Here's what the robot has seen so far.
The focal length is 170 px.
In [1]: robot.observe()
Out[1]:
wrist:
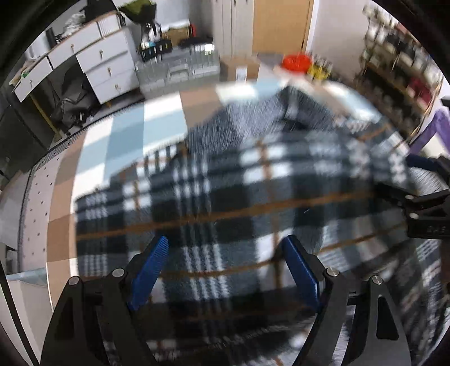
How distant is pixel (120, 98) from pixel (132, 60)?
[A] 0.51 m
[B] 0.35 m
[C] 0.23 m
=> [B] 0.35 m
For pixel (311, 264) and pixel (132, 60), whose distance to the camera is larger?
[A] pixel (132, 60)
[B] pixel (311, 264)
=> [A] pixel (132, 60)
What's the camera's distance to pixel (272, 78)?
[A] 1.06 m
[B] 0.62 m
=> [A] 1.06 m
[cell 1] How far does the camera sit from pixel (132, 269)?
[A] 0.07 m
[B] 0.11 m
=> [A] 0.07 m
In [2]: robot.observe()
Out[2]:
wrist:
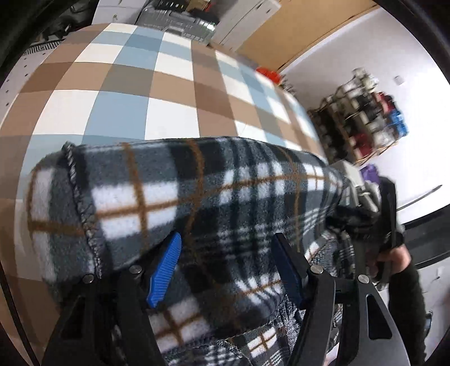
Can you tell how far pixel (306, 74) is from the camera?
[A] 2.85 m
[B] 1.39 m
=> [B] 1.39 m
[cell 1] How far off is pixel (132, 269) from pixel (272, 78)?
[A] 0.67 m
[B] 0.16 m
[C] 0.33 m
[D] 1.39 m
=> [D] 1.39 m
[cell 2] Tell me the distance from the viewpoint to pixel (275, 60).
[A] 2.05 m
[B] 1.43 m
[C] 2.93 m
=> [B] 1.43 m
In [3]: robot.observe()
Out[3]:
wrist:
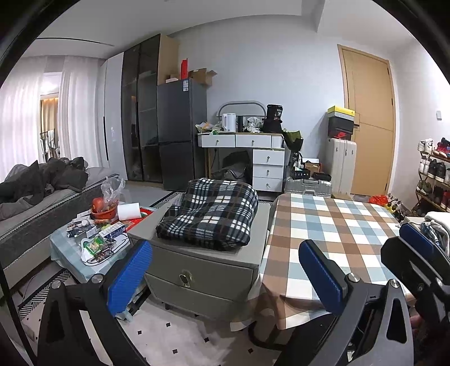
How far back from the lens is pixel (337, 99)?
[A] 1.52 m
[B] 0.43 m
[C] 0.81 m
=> [A] 1.52 m
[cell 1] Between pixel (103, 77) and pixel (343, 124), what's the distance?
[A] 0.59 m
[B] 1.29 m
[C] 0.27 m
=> [B] 1.29 m
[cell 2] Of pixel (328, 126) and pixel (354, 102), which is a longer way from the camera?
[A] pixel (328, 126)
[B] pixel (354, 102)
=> [A] pixel (328, 126)
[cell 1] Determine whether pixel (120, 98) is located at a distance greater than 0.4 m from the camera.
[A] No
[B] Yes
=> [B] Yes
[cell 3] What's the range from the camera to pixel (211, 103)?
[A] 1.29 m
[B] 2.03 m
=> [B] 2.03 m
